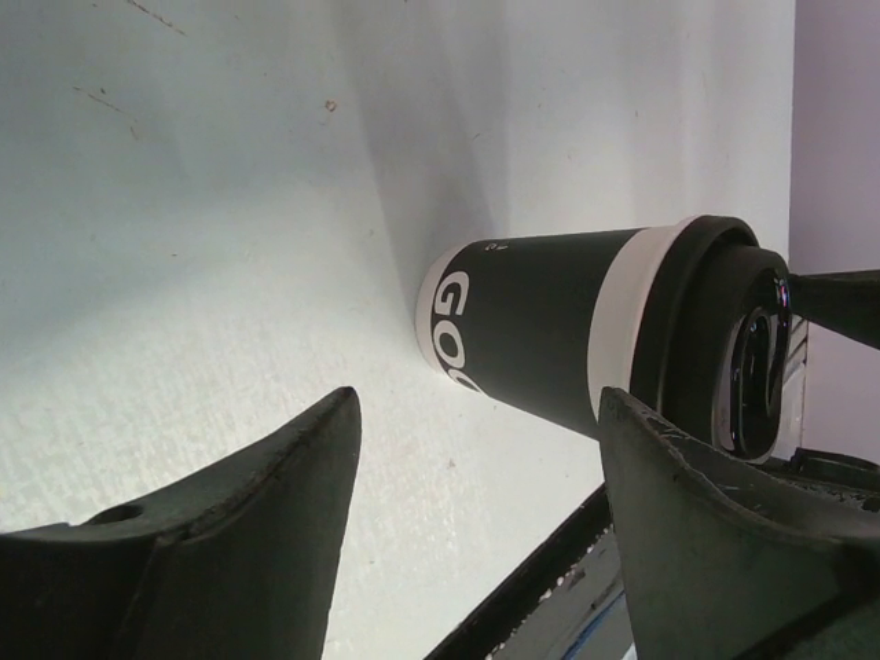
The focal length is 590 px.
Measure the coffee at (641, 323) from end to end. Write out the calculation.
True size ≈ 13.5 cm
Edge pixels: (420, 293), (786, 344)
Size in the image = √((786 − 420)² + (344 − 293)²) = 370 px
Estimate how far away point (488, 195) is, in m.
0.27
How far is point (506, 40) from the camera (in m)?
0.27
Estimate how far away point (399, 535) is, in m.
0.26
